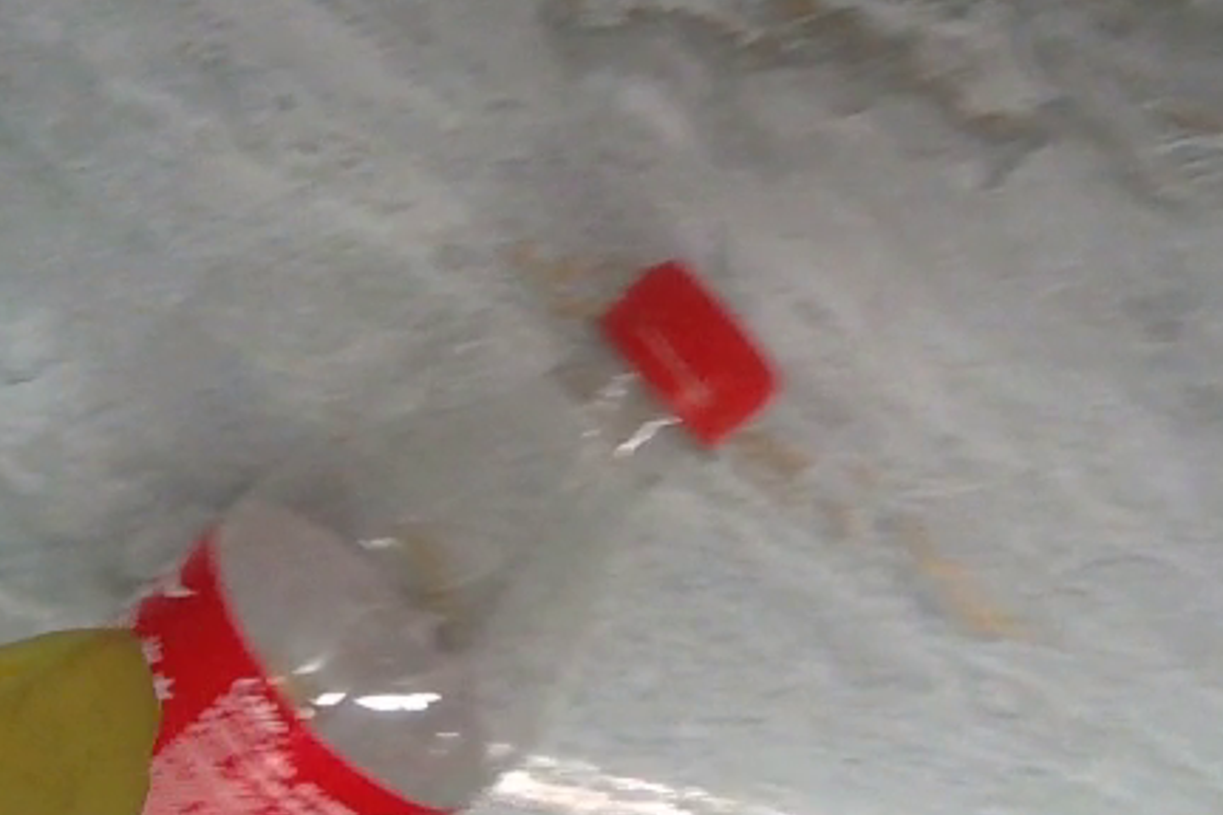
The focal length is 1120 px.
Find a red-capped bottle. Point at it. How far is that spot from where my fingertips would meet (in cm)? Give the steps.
Where the fingertips would meet: pixel (703, 688), depth ≈ 9.3 cm
Red-capped bottle: pixel (363, 643), depth ≈ 17.0 cm
Forward = object depth − fingertip depth = 17.0 − 9.3 = 7.7 cm
Right of the fingertips ≈ -5.1 cm
Down from the fingertips ≈ 2.2 cm
Straight-line distance = √(forward² + right² + down²) = √(7.7² + (-5.1)² + 2.2²) = 9.5 cm
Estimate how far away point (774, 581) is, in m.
0.217
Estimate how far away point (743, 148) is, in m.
0.220
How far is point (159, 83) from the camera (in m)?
0.218
